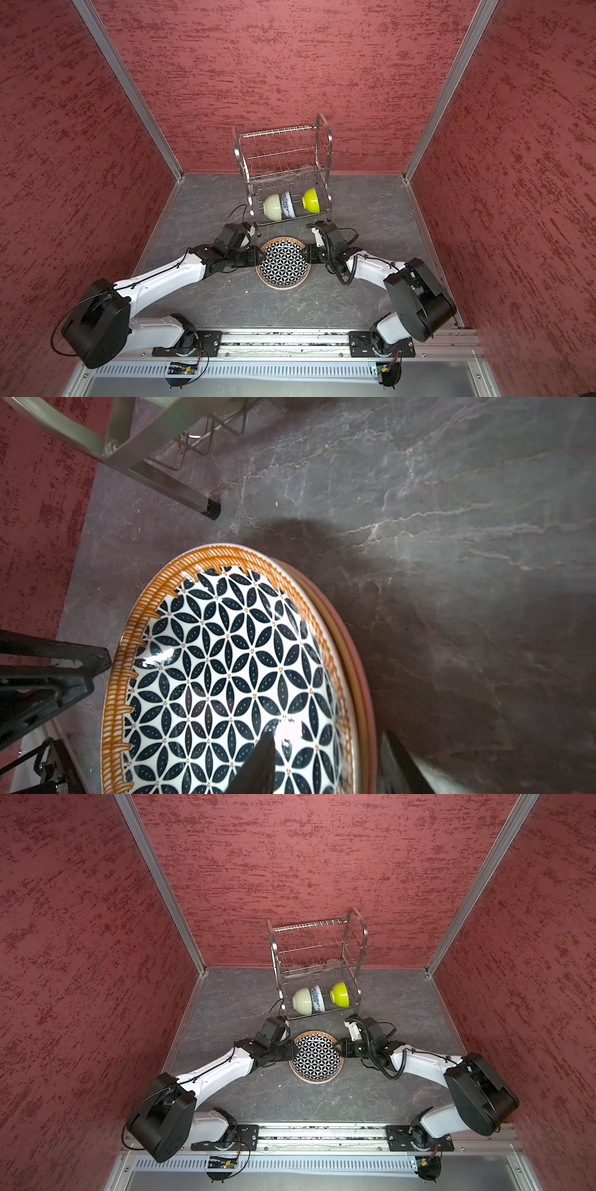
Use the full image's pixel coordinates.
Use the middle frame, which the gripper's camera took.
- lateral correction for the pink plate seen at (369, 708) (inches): right: 0.8
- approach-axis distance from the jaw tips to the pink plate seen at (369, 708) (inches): 0.6
